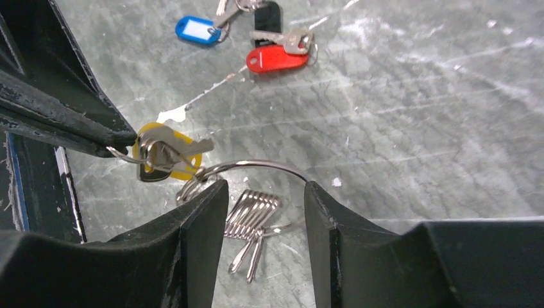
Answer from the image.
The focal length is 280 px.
What lateral correction lines the TCP up with the yellow-tagged key at x=168, y=153?
Answer: Estimate: 40 millimeters to the left.
can u tell if the blue tag at x=197, y=30 is left or right of gripper
Answer: The blue tag at x=197, y=30? left.
What lateral correction lines the TCP up with the red-tagged key at x=277, y=59?
Answer: My estimate is 6 millimeters to the right.
How deep is the blue tag at x=197, y=30 relative to the fingertips, in the gripper's pointing direction?
Answer: Still 156 millimeters.
